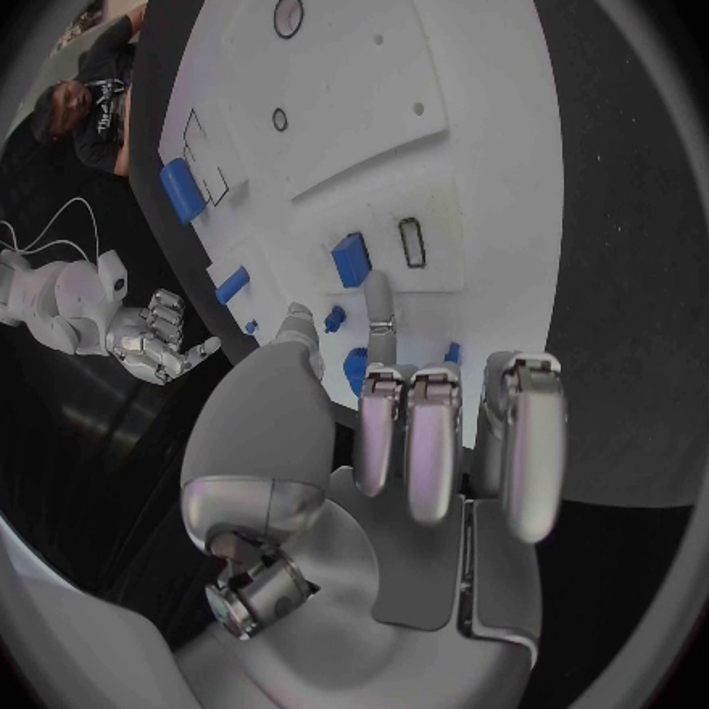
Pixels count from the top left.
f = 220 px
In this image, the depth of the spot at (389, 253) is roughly 0.120 m.
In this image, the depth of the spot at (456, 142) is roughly 0.073 m.
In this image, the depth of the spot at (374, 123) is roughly 0.079 m.
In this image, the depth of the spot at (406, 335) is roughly 0.164 m.
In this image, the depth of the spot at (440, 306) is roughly 0.133 m.
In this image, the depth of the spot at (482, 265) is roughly 0.102 m.
